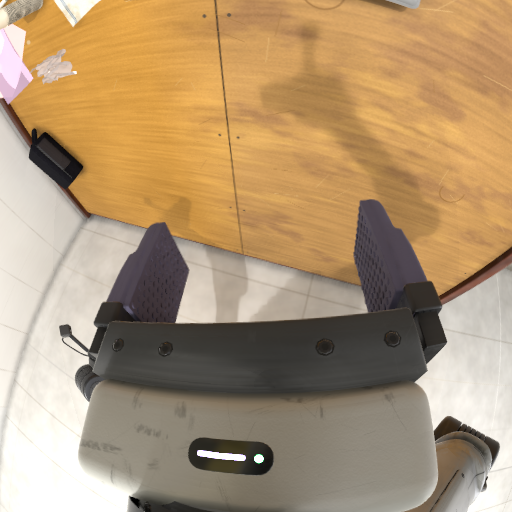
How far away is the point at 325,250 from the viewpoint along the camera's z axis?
90.6cm

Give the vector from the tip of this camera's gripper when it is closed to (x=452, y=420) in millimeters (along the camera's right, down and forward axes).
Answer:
(232, 207, 70)

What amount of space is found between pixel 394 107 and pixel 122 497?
1608mm

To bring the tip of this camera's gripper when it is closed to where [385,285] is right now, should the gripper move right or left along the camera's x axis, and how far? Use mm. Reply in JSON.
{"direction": "right", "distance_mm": 42}

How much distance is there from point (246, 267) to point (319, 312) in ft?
1.250

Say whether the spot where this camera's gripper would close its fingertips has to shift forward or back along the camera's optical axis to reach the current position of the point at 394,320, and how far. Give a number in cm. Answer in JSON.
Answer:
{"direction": "back", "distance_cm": 7.1}

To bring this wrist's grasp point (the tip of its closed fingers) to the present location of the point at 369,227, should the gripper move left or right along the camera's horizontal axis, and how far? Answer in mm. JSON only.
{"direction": "right", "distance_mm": 43}

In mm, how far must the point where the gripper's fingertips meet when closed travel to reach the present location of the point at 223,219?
820

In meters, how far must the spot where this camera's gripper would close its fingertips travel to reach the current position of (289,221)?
0.706

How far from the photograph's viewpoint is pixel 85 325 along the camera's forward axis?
3.388 feet

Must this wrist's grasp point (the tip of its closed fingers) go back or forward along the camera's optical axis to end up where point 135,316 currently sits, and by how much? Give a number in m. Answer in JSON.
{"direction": "back", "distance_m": 0.037}

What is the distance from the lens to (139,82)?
0.478 m

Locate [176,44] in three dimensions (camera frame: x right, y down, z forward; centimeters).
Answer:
(-16.0, -42.5, 37.9)

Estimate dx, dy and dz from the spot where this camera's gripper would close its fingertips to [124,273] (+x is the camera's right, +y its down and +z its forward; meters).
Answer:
(-0.061, 0.016, -0.029)

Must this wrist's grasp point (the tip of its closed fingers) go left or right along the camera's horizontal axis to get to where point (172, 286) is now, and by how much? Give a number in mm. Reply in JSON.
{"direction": "left", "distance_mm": 46}

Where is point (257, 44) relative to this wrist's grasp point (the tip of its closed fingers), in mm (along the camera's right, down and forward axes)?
(-1, -372, 225)

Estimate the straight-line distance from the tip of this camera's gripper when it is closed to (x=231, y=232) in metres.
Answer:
0.878

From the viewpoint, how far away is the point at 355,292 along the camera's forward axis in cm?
110.0

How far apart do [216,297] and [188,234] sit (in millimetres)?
308

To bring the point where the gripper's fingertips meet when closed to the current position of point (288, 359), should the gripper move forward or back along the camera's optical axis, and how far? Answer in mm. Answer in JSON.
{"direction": "back", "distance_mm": 72}
